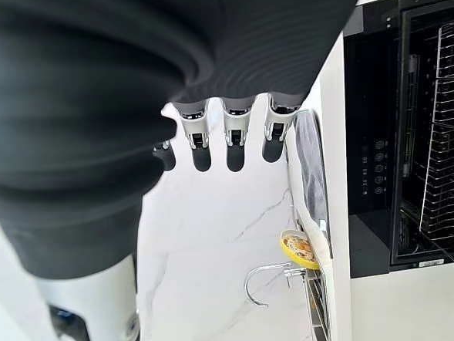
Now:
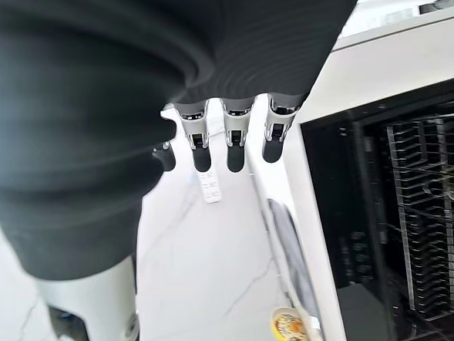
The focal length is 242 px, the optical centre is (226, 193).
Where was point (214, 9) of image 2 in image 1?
on the gripper
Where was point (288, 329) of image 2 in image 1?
[295, 246]
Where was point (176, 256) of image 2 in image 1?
[195, 179]
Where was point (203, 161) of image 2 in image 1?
on the gripper
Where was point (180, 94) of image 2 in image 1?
on the gripper
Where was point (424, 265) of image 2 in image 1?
[442, 182]
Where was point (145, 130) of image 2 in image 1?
on the gripper
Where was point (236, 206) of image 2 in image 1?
[257, 134]
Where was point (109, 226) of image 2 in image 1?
on the gripper
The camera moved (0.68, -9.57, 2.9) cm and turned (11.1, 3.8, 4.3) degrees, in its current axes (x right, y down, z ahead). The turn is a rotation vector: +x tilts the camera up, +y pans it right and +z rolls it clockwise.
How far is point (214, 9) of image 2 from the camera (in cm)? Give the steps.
Match in image 1: it moves with the camera, so can't triangulate
Depth ≈ 6.1 cm
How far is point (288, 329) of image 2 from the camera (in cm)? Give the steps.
Match in image 1: (295, 246)
Lens distortion: small
Without the rotation = (295, 246) rotated by (-11.1, -3.8, -4.3) degrees = (287, 291)
Shift in y = 291 − 329 = -38 px
Pixels from centre = 291 − 193 = 98 px
Depth = (focal length × move down − pixels from centre × move ahead) / shift = (242 × (-9.57) − 98 × 2.9) / (-38) = (-2315.94 − 284.2) / (-38) = -2600.14 / (-38) = 68.4 cm
